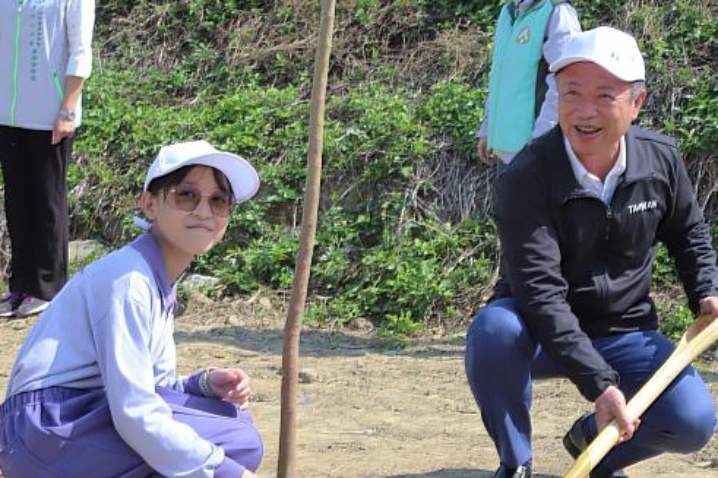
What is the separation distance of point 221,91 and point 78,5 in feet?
7.40

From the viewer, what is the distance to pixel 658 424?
452 cm

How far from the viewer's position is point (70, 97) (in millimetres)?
7684

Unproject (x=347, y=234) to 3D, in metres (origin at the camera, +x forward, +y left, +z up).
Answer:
(8.40, 0.07, 0.03)

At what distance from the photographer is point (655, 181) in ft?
14.9

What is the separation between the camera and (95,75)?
9946 mm

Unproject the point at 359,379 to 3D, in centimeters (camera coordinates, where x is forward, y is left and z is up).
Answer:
(680, 0, -66)

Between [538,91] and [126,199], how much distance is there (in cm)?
342

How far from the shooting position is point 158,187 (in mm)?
3921

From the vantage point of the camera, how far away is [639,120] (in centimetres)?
856

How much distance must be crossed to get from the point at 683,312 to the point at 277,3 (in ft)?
14.3

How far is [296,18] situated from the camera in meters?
10.3

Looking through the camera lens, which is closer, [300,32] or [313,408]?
[313,408]

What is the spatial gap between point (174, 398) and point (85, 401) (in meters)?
0.29

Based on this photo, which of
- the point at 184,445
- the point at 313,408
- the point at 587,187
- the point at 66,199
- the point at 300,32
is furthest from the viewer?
the point at 300,32

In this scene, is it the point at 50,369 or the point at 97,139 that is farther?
the point at 97,139

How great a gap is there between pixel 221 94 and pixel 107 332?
20.5 ft

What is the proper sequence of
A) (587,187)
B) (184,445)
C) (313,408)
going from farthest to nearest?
(313,408) → (587,187) → (184,445)

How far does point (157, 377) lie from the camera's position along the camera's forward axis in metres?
4.07

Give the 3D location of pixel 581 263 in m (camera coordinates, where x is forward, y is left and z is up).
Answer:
(4.56, -0.71, -0.08)

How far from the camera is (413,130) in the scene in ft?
29.0

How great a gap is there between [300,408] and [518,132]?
63.3 inches

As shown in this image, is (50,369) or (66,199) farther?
(66,199)
